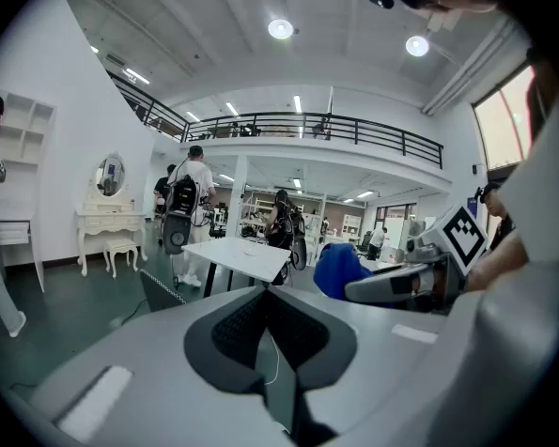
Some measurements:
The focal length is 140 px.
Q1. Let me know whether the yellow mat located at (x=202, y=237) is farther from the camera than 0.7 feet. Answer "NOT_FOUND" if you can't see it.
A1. NOT_FOUND

Q2. From this vantage point, how far off is the cloth located at (x=336, y=267)? Answer "NOT_FOUND" if you can't see it.
A2. 0.5 feet

